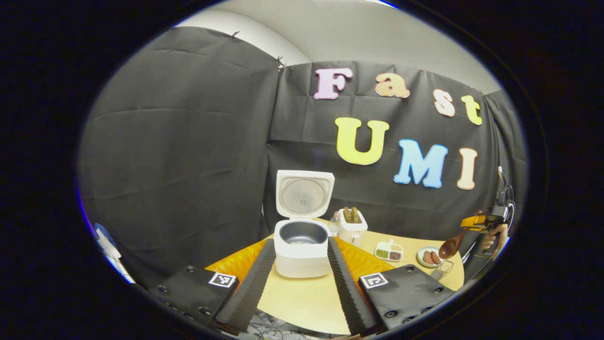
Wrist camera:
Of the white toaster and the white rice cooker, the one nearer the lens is the white rice cooker.
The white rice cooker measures 9.6 in across.
